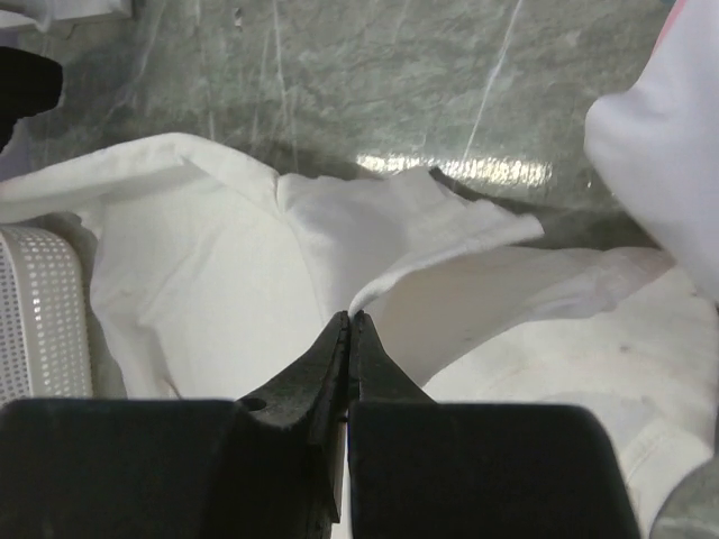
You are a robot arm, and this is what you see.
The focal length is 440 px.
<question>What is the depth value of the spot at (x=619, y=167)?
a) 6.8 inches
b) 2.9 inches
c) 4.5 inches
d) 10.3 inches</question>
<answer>a) 6.8 inches</answer>
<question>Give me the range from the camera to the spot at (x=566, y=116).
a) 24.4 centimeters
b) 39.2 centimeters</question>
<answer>a) 24.4 centimeters</answer>
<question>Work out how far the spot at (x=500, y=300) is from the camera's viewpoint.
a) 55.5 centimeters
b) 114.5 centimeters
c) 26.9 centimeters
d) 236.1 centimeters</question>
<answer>c) 26.9 centimeters</answer>
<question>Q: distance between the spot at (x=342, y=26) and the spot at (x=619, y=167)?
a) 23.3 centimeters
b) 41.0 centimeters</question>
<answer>a) 23.3 centimeters</answer>
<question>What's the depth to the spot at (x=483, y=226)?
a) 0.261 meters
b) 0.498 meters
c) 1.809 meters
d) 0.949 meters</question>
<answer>a) 0.261 meters</answer>
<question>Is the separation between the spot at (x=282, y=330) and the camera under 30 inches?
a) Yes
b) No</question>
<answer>a) Yes</answer>
